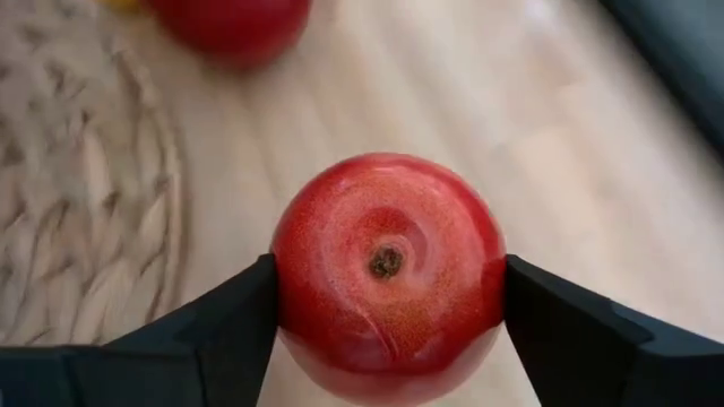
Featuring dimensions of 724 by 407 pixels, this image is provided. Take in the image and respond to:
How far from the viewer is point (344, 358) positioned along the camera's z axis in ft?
0.288

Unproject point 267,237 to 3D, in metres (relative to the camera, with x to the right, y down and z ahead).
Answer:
(-0.044, 0.016, 0.176)

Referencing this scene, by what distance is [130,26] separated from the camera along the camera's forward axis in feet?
0.706

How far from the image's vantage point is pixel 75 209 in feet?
0.544

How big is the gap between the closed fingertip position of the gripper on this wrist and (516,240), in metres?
0.097

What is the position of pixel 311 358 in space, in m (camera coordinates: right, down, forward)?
(-0.012, 0.039, 0.093)

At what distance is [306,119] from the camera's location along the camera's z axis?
0.199 metres

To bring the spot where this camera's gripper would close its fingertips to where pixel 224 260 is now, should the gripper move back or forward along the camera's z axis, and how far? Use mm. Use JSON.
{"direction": "forward", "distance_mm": 63}

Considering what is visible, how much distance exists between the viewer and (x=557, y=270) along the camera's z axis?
0.577 feet

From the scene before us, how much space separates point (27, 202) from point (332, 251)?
16.3cm

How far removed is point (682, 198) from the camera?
0.191m

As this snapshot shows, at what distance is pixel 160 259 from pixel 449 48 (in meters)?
0.193

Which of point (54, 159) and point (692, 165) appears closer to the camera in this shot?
point (54, 159)

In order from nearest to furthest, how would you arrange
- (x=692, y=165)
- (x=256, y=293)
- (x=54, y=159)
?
(x=256, y=293) → (x=54, y=159) → (x=692, y=165)

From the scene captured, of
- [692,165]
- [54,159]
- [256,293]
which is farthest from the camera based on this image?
[692,165]

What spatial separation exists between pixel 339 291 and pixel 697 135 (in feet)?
0.758

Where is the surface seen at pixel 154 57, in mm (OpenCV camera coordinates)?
(-117, -85, 209)

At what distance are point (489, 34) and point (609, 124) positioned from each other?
87mm

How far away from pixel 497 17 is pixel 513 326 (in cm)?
20.4

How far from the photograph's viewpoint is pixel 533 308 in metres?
0.087

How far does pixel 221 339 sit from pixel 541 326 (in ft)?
0.227

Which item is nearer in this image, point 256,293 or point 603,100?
point 256,293

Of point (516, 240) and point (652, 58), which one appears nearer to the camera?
point (516, 240)

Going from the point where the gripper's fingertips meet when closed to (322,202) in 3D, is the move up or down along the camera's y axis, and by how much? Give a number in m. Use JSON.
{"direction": "up", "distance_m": 0.019}

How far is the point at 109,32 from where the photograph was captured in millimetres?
205

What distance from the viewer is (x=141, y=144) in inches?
7.08

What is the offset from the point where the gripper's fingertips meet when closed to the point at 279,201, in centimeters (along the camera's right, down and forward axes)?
(-5.0, -2.0, 7.4)
